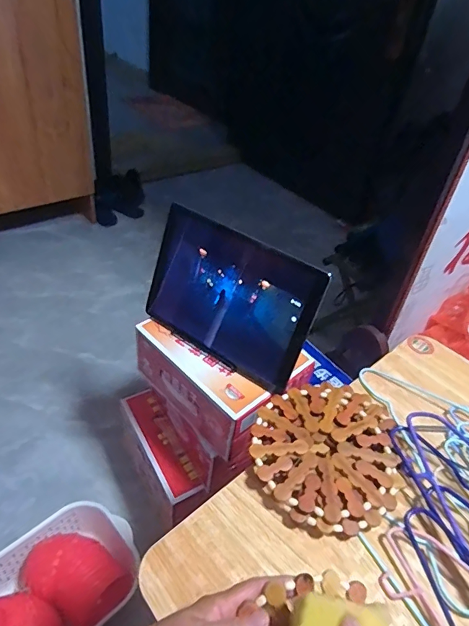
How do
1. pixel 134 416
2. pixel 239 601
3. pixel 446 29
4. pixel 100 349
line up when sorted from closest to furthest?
pixel 239 601 < pixel 134 416 < pixel 100 349 < pixel 446 29

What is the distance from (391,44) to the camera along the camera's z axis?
1.594 m

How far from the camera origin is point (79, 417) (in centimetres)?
112.3

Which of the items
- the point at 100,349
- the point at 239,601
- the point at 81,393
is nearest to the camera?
the point at 239,601

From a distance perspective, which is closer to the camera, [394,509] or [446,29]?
[394,509]

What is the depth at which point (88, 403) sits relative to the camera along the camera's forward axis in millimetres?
1151

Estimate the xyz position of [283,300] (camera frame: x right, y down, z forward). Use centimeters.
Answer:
(7.5, -1.9, 67.4)

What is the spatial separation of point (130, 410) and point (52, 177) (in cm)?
106.5

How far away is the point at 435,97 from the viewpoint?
5.478 ft

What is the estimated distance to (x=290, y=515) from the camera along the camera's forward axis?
46.2 cm

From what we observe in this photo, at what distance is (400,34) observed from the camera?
5.131ft

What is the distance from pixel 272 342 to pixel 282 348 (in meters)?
0.021

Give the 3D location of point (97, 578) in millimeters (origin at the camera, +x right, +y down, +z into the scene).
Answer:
(-241, 467, 789)

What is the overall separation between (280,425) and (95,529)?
592mm

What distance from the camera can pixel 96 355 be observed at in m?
1.322

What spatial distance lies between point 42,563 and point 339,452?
0.622 metres

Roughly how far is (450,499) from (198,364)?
0.413 metres

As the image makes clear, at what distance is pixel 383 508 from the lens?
47.2 cm

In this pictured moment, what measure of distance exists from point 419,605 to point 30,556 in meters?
0.702

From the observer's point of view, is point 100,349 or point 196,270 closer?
point 196,270

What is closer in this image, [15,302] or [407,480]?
[407,480]

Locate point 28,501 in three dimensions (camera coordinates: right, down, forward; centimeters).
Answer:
(-44.9, 40.8, 96.6)

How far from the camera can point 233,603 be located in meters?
0.362
